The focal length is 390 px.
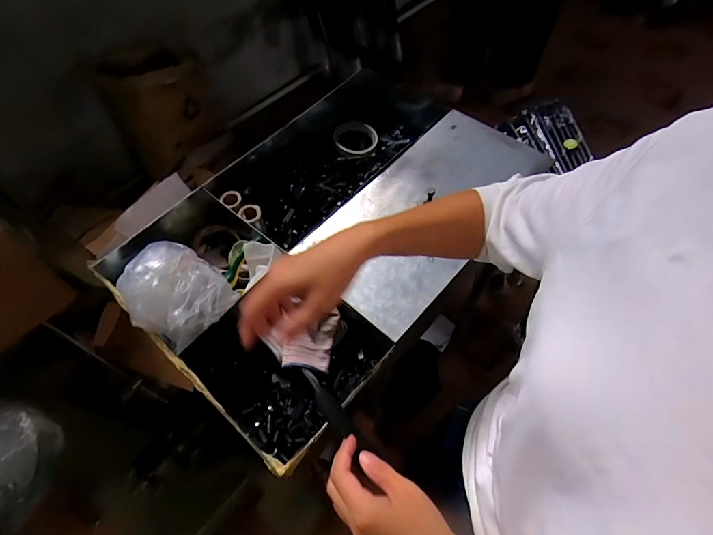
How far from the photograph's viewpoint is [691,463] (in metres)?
0.182

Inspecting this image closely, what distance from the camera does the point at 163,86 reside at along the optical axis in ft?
4.766

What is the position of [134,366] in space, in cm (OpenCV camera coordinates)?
(-54.1, 24.1, 95.2)

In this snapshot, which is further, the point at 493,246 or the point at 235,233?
the point at 235,233

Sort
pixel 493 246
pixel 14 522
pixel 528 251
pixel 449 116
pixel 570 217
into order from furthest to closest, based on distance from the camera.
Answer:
pixel 449 116
pixel 14 522
pixel 493 246
pixel 528 251
pixel 570 217

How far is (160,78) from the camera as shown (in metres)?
1.436

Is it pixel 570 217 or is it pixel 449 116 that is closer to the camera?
pixel 570 217

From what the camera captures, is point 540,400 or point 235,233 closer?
point 540,400

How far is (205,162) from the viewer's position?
183.7 cm

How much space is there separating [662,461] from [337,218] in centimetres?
46.6

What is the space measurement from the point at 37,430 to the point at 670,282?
71.3cm

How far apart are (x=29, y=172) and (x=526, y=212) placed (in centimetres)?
168.5

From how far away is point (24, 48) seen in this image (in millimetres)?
1278

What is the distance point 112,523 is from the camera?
1.191 metres

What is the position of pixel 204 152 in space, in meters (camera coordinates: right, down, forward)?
(-0.700, -0.530, 1.797)

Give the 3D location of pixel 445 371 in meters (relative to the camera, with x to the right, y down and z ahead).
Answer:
(0.322, 0.376, 1.407)

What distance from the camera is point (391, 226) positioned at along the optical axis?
35.0 cm

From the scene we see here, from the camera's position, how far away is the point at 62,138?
4.726ft

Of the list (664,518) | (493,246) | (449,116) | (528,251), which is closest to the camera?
(664,518)

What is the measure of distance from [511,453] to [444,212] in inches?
8.54

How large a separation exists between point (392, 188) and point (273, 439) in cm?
40.9

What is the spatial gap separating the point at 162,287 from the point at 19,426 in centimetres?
28.8

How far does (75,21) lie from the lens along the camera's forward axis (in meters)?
1.339
